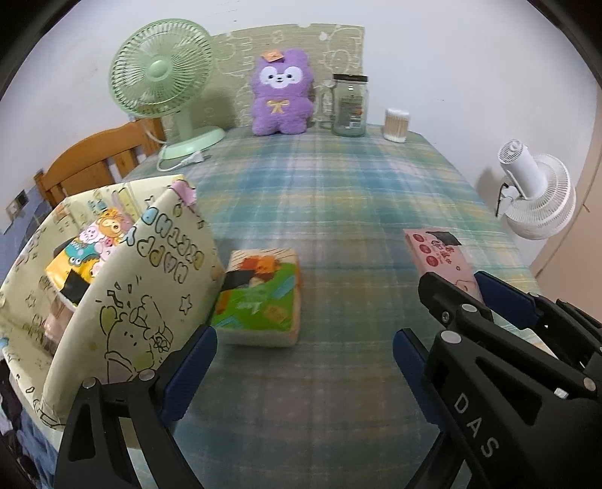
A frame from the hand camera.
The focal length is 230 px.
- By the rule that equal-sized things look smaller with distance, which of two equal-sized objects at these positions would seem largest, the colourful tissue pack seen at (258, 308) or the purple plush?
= the colourful tissue pack
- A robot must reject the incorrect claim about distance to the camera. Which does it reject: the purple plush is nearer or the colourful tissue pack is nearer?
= the purple plush is nearer
